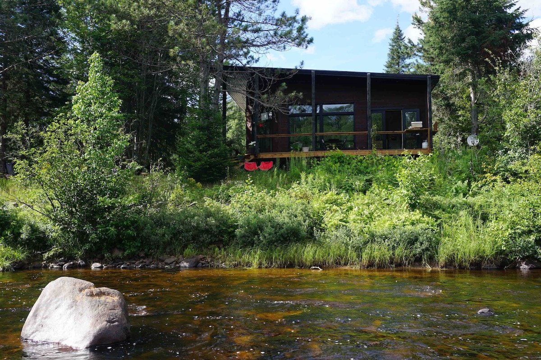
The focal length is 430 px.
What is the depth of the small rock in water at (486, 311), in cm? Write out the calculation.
Edges: (476, 312), (493, 312)
Real size ≈ 25.4 cm
Size in the image = 493 − 476 = 17 px
Distance = focal length × real size / size in the image = 430 × 25.4 / 17 = 642.5 cm
